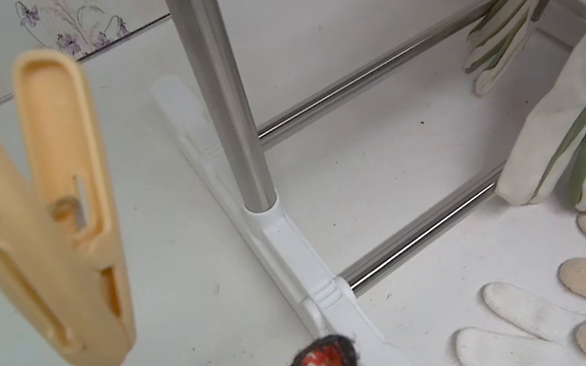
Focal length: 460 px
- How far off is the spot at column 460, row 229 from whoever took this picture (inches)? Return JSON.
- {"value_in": 13.6}
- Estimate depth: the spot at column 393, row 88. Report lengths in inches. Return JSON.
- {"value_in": 18.3}
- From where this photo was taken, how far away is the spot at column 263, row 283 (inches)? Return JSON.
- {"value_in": 13.7}
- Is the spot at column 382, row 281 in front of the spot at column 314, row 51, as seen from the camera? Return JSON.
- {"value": true}
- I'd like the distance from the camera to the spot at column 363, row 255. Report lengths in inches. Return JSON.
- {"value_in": 13.7}
